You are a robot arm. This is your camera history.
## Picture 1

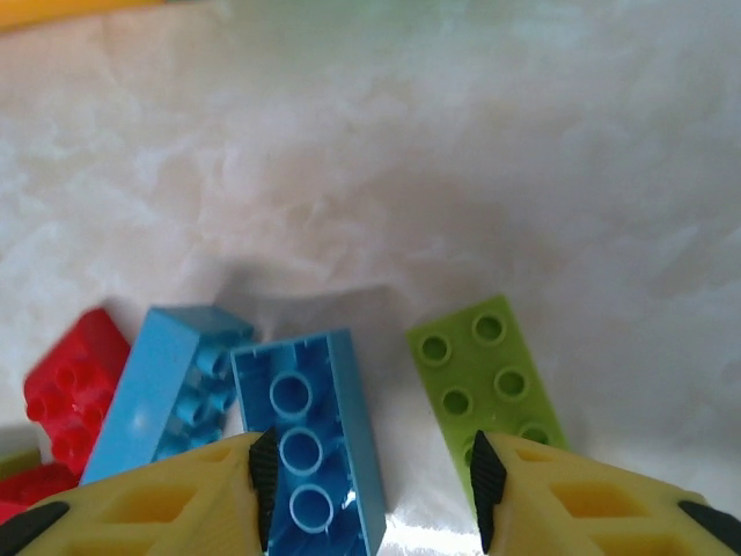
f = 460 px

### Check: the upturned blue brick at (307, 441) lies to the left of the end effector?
yes

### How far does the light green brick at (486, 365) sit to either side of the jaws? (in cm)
right by 3.2

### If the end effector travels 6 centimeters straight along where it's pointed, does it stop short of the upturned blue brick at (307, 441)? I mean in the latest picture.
no

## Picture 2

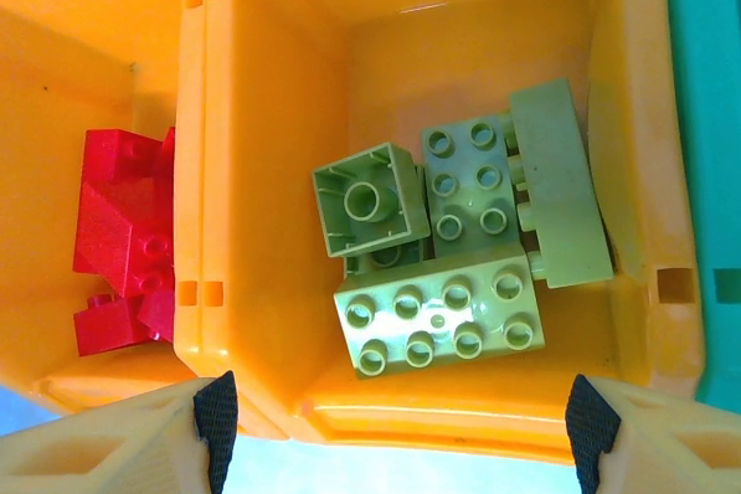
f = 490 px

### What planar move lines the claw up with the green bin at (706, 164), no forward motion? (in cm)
right by 6.1, up by 4.0

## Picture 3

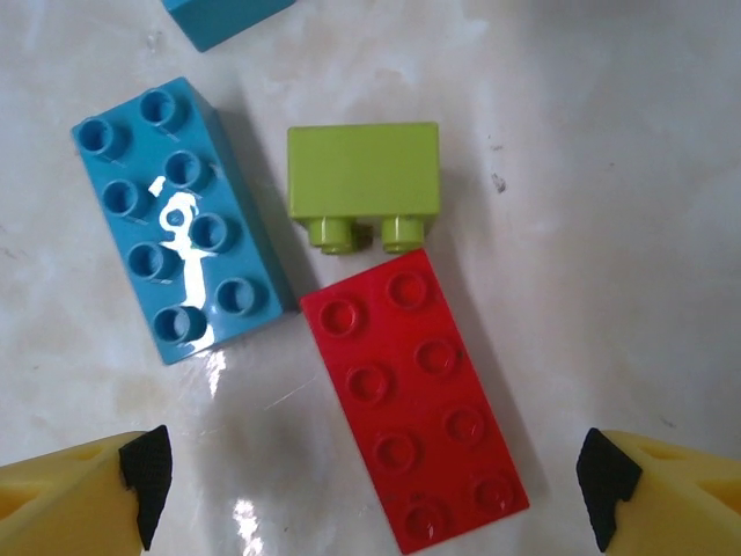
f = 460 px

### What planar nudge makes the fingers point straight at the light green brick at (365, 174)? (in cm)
left by 0.2, up by 5.2

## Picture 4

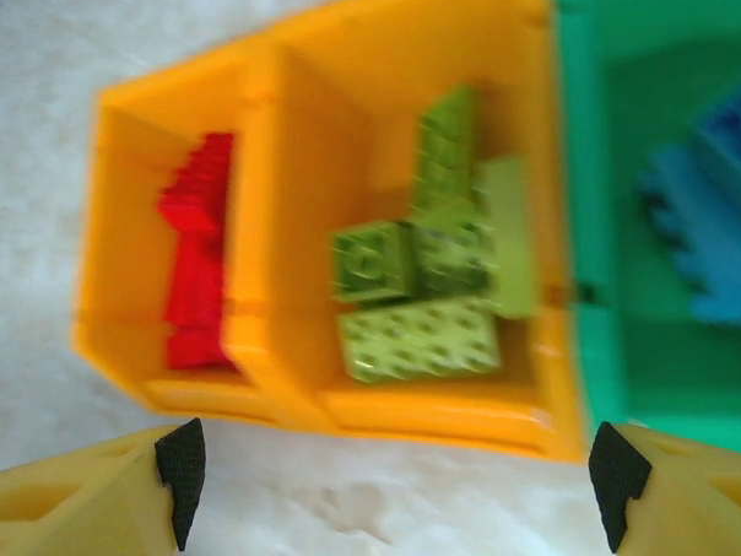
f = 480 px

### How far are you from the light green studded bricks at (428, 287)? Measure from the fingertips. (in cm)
13.4

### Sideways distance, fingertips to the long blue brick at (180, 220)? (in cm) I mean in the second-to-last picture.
left by 4.6

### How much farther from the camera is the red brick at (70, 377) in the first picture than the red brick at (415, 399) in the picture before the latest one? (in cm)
5.1

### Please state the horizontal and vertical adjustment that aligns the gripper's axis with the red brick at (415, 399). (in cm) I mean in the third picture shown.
right by 0.9, up by 0.4

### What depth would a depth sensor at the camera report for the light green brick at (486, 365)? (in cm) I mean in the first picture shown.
12.9

